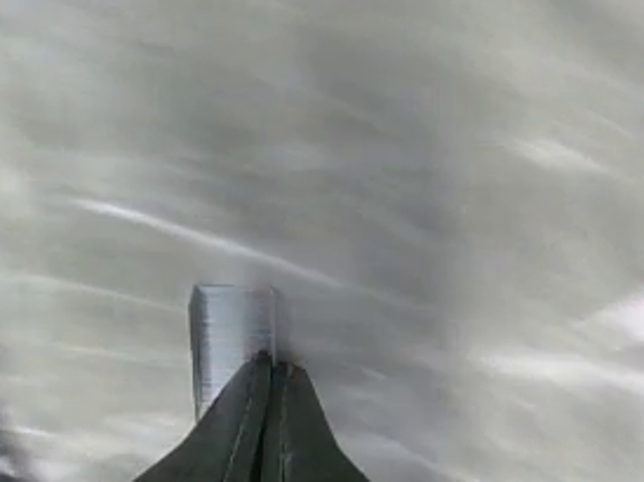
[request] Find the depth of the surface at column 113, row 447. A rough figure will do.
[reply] 16 centimetres.
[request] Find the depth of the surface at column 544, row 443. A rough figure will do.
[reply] 15 centimetres.
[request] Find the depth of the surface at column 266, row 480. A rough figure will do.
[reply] 9 centimetres.
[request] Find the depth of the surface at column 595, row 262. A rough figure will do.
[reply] 13 centimetres.
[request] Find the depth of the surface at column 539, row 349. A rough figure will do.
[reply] 14 centimetres.
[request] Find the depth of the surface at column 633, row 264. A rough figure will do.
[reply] 13 centimetres.
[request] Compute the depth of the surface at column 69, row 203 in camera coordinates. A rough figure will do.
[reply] 13 centimetres.
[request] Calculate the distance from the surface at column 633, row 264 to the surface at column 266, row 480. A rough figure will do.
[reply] 7 centimetres.
